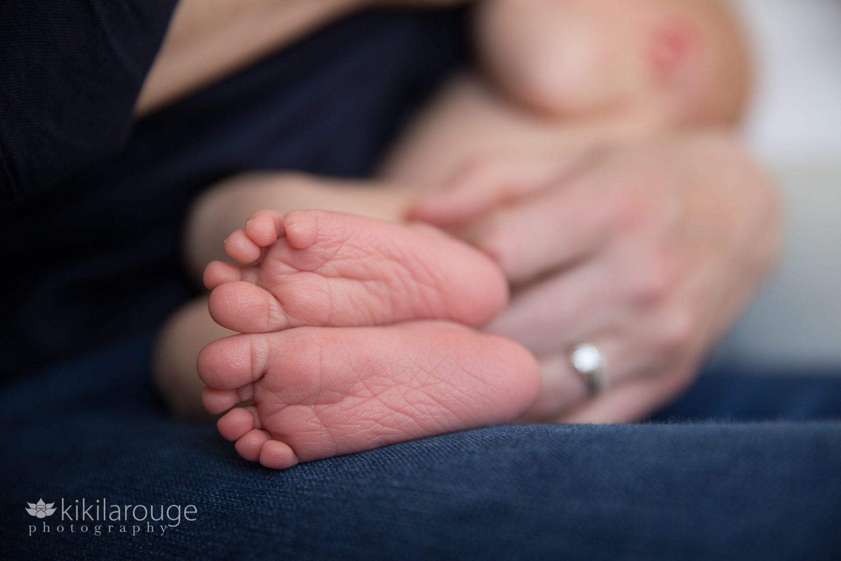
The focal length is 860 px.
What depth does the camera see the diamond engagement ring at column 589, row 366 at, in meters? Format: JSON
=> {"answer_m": 0.227}
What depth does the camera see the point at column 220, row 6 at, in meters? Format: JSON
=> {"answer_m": 0.213}
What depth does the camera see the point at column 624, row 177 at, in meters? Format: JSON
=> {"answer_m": 0.238}
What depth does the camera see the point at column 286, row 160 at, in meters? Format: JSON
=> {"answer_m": 0.258}
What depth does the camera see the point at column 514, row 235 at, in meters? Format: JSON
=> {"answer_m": 0.214}
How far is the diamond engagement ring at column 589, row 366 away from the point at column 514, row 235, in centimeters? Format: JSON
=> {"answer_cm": 4.2}
